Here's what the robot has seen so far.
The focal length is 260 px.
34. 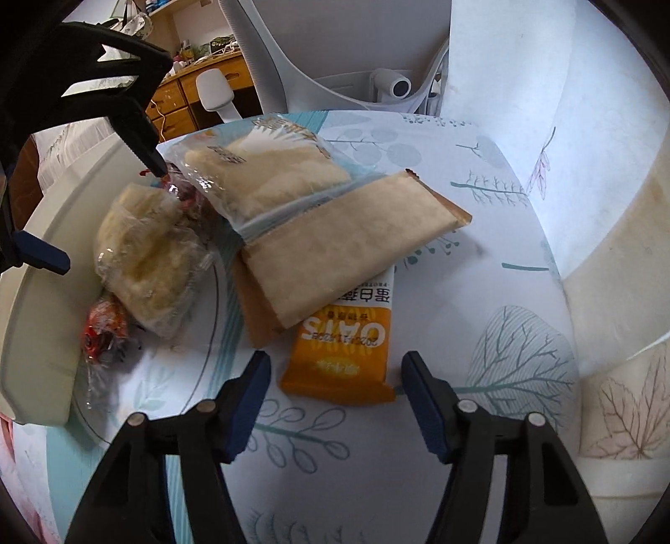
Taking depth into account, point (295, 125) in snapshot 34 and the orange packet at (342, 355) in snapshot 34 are 178 millimetres apart.
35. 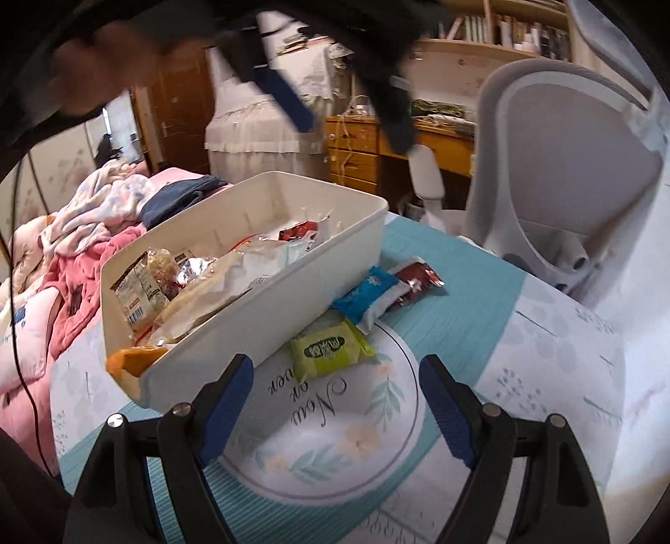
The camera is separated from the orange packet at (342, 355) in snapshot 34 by 110 millimetres.
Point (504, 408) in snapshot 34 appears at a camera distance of 105 millimetres.
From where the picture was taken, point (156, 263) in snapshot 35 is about 257 millimetres away.
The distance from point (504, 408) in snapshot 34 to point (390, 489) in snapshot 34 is 74 millimetres.
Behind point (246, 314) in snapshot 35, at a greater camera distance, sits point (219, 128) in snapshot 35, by 1543 millimetres.
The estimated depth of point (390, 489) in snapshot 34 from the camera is 94 millimetres.
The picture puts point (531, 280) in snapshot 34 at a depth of 139 millimetres.
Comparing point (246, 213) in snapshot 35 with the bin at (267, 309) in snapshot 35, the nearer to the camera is the bin at (267, 309) in snapshot 35.
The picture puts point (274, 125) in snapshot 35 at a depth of 1288 millimetres.
